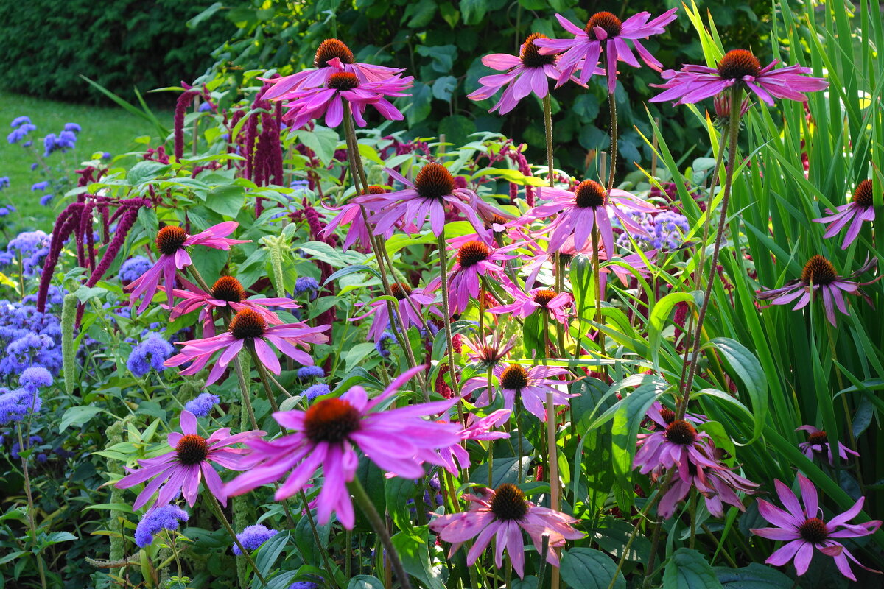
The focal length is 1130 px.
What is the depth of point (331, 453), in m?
0.600
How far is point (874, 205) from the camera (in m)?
0.938
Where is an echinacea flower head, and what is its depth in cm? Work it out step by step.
Location: (340, 444)
Endpoints: (227, 483), (451, 403)
Size in pixels = sqrt((451 - 227)^2 + (483 - 403)^2) = 238 px
Real size: about 12.7 cm
Distance from the camera = focal length * real size / size in pixels = 1130 * 12.7 / 238 = 60.3 cm
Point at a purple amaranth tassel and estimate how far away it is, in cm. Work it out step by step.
Location: (180, 116)
Endpoints: (176, 159), (187, 84)
Size in pixels = sqrt((187 - 176)^2 + (159 - 84)^2) = 76 px
Real size: about 9.3 cm
Distance from the camera = focal length * real size / size in pixels = 1130 * 9.3 / 76 = 138.3 cm
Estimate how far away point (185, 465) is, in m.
0.801
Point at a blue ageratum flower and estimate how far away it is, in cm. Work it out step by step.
Location: (158, 523)
Endpoints: (135, 537), (183, 509)
Size in pixels = sqrt((183 - 135)^2 + (537 - 509)^2) = 56 px
Real size: about 4.5 cm
Distance from the camera = focal length * real size / size in pixels = 1130 * 4.5 / 56 = 90.8 cm
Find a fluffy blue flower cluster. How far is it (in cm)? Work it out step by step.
Location: (658, 230)
Endpoints: (617, 238), (689, 225)
Size in pixels = sqrt((689 - 617)^2 + (238 - 225)^2) = 73 px
Real size: about 8.1 cm
Distance from the camera = focal length * real size / size in pixels = 1130 * 8.1 / 73 = 125.4 cm
